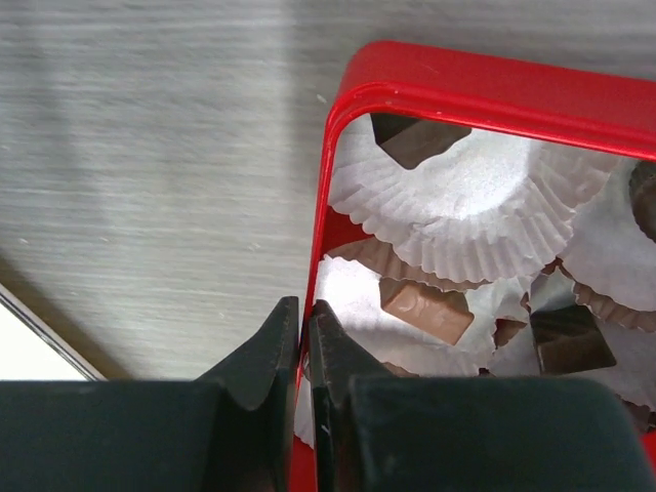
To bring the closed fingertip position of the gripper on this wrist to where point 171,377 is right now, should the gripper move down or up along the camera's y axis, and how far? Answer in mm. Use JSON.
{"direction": "down", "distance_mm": 57}

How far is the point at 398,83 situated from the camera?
107 millimetres

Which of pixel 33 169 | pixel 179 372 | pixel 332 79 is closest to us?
pixel 332 79

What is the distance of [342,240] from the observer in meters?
0.163

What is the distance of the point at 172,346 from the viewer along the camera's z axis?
0.237m

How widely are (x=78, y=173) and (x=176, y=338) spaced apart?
98mm

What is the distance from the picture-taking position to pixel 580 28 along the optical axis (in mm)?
137

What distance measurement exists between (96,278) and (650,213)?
0.760 feet

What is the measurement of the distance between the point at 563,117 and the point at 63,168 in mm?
185

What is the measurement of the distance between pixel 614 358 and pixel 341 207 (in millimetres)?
118

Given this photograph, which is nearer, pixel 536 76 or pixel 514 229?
pixel 536 76

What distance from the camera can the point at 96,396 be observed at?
0.107 feet

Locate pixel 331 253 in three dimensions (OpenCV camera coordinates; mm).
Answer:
(1, 3, 161)

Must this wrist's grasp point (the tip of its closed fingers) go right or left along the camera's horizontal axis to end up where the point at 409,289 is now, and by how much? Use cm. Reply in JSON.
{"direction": "right", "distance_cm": 3.9}

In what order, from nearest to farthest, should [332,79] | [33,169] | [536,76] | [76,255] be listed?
[536,76] → [332,79] → [33,169] → [76,255]

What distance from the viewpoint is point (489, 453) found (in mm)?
31

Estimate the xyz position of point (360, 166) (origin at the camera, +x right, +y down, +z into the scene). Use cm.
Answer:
(1.1, -2.6, 14.8)

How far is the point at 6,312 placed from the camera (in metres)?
0.235

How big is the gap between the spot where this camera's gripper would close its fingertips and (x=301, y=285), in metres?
0.056

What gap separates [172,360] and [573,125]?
0.221 metres

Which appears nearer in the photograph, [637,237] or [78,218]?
[637,237]

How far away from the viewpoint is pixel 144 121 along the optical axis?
0.552ft

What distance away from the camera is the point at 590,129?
0.100 m

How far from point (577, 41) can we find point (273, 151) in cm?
10.6

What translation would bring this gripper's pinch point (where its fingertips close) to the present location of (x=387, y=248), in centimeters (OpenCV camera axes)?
(3.0, -1.9, 1.2)

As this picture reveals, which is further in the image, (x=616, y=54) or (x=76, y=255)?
(x=76, y=255)

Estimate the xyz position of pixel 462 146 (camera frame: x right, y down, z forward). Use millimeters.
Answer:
(44, -33, 147)
